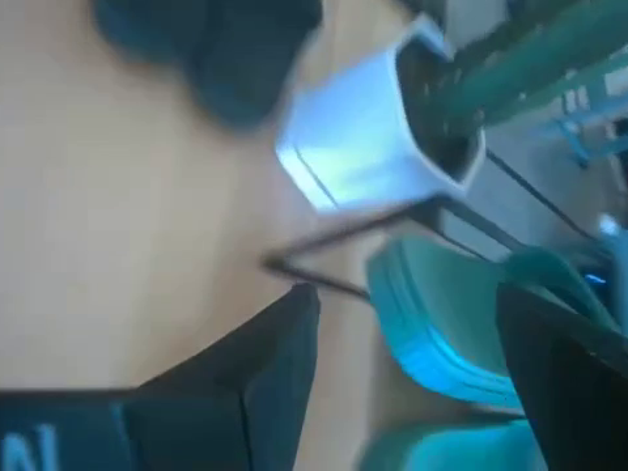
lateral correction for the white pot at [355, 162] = left
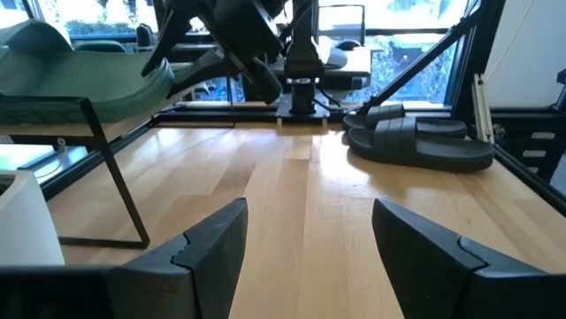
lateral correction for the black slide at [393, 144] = right
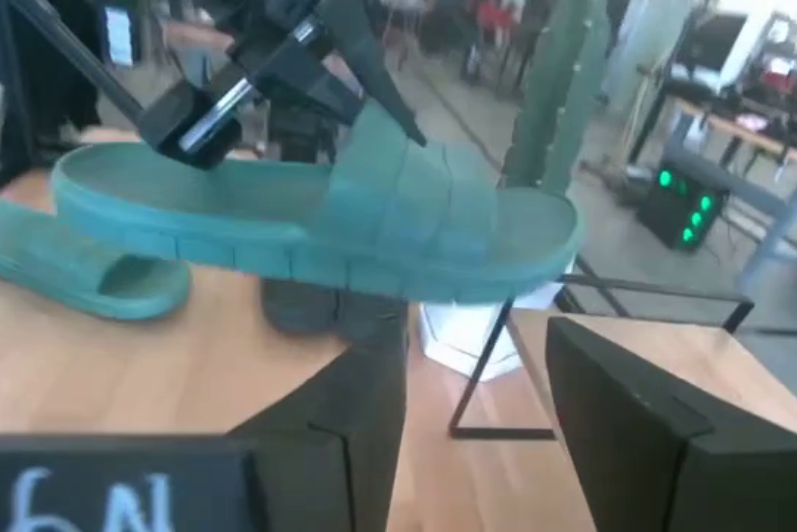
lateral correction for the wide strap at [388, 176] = left
